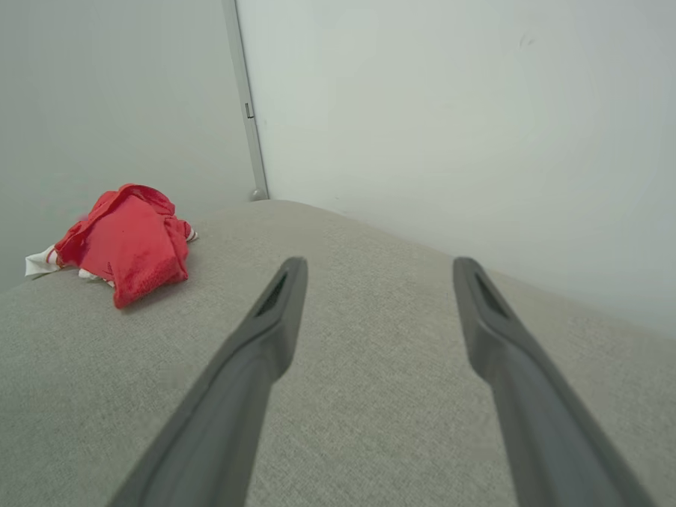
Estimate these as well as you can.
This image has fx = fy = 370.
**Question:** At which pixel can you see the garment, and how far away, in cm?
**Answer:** (x=124, y=244), 39.3 cm

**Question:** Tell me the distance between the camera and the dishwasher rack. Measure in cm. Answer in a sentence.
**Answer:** I'd need a view that shows the dishwasher rack, and this one doesn't.

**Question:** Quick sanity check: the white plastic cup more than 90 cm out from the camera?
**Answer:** This photo doesn't show any white plastic cup.

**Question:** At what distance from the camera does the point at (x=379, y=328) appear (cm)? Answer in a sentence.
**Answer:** Its depth is about 33.2 cm.

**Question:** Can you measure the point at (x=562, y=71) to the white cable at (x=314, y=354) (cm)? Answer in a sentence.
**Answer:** This image doesn't seem to have a white cable in it.

